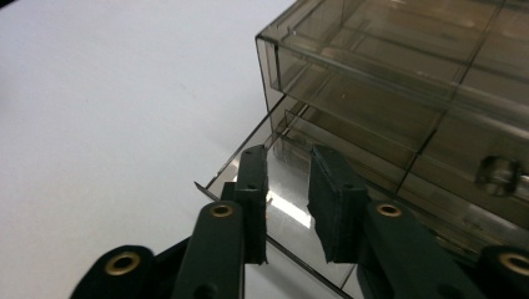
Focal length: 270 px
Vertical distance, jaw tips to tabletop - 0.079 m.
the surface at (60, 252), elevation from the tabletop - 0.000 m.
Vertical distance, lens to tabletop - 0.177 m.
